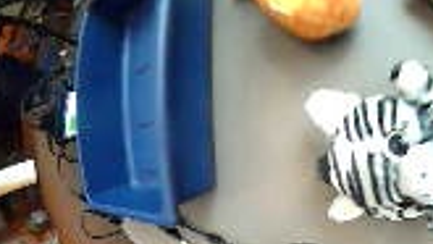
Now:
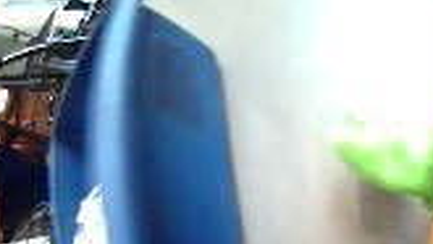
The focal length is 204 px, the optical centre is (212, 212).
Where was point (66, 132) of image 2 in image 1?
[107, 9]
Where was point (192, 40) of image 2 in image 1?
out of view
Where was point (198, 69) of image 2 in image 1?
out of view
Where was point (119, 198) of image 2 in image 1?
out of view
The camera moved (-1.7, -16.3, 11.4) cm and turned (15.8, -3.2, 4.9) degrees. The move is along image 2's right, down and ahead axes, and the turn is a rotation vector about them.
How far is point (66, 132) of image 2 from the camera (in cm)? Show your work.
Match in image 1: (107, 9)
Lens distortion: too large to triangulate
Depth: about 20.2 cm
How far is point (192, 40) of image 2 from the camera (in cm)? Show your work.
Match in image 1: out of view, so can't triangulate
Depth: about 11.9 cm
